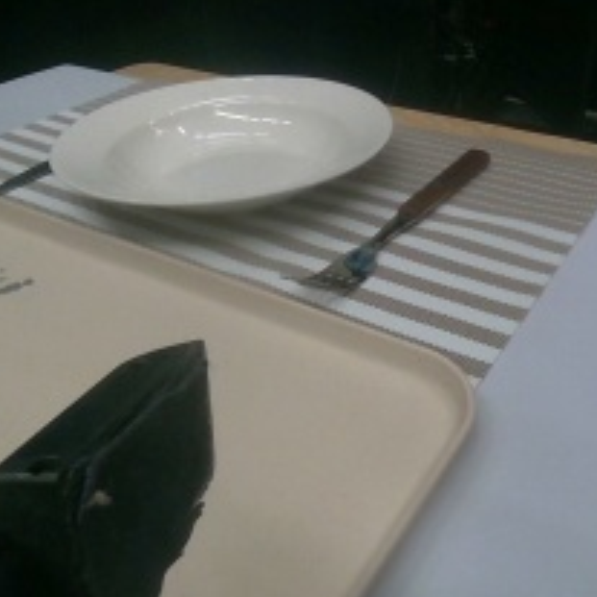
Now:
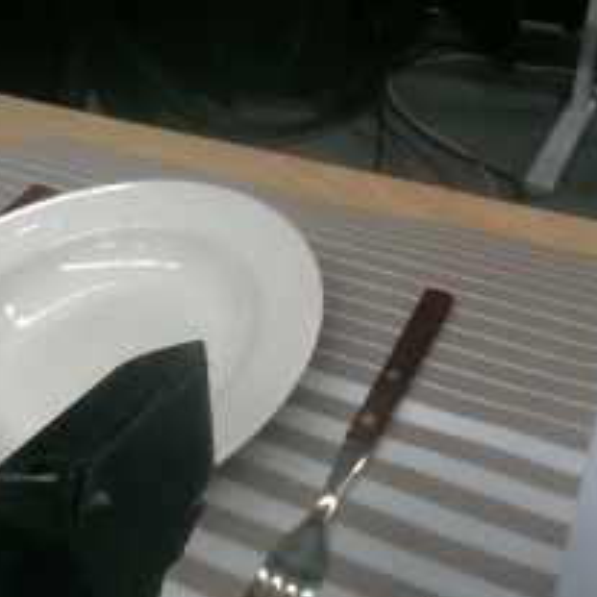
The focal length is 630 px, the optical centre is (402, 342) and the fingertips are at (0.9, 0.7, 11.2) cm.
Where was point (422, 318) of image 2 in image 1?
[463, 164]
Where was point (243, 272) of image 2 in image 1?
[336, 123]
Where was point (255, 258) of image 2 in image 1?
[345, 114]
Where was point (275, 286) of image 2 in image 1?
[355, 126]
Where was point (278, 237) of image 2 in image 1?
[365, 105]
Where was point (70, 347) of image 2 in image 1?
[214, 156]
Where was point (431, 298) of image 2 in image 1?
[472, 155]
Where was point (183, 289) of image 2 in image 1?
[291, 135]
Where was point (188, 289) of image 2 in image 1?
[295, 135]
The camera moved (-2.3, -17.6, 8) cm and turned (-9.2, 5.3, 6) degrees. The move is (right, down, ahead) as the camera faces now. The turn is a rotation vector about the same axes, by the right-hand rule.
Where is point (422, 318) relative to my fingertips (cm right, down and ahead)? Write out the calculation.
Match in image 1: (463, 164)
Lens distortion: small
Without the rotation = (463, 164) rotated by (9.2, -5.3, -6) degrees = (381, 47)
Parallax in y = 47 - 318 = -271 px
Pixels from centre = 47 - 342 = -295 px
Depth = (focal length × move down - pixels from centre × move ahead) / parallax = (630 × (-17.6) - (-295) × 8) / (-271) = (-11088 - (-2360)) / (-271) = -8728 / (-271) = 32.2 cm
Right of the camera = (x - centre x) × depth / focal length = (422 - 402) × 32.2 / 630 = 1.0 cm
Down from the camera = (y - centre y) × depth / focal length = (318 - 342) × 32.2 / 630 = -1.2 cm
From the fingertips = (right, down, depth) - fingertips = (1.0, -1.2, 32.2) - (0.9, 0.7, 11.2) = (0.1, -1.9, 21.0) cm
Would the fingertips close on that exact spot? no
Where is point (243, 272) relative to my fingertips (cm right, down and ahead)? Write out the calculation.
Match in image 1: (336, 123)
Lens distortion: small
Without the rotation = (336, 123) rotated by (9.2, -5.3, -6) degrees = (239, 9)
Parallax in y = 9 - 272 = -263 px
Pixels from centre = 9 - 342 = -333 px
Depth = (focal length × move down - pixels from centre × move ahead) / parallax = (630 × (-17.6) - (-333) × 8) / (-263) = (-11088 - (-2664)) / (-263) = -8424 / (-263) = 32.0 cm
Right of the camera = (x - centre x) × depth / focal length = (243 - 402) × 32.0 / 630 = -8.1 cm
Down from the camera = (y - centre y) × depth / focal length = (272 - 342) × 32.0 / 630 = -3.6 cm
From the fingertips = (right, down, depth) - fingertips = (-8.1, -3.6, 32.0) - (0.9, 0.7, 11.2) = (-9.0, -4.3, 20.8) cm
Would the fingertips close on that exact spot? no
